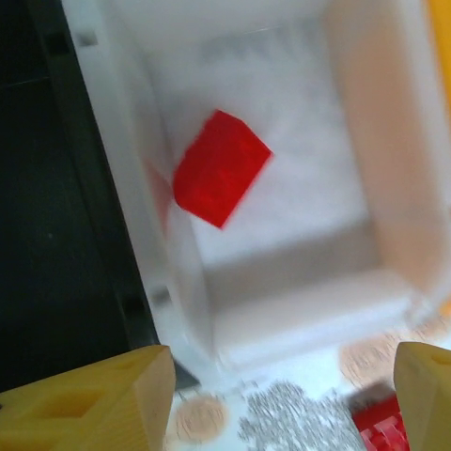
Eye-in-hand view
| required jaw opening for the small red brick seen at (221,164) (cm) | 3.5 |
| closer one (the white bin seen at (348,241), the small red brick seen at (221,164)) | small red brick |
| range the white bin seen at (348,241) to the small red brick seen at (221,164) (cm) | 8.6 |
